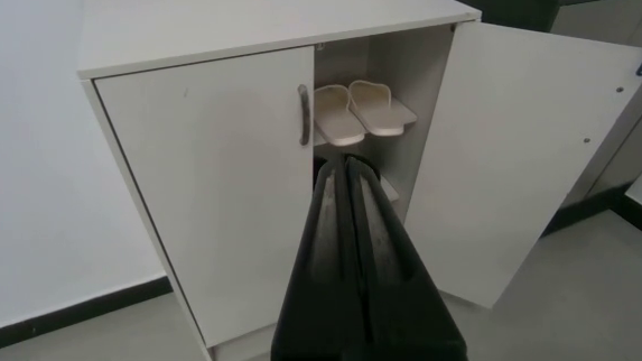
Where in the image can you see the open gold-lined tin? I can't find the open gold-lined tin in this picture.
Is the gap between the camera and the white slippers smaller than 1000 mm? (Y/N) Y.
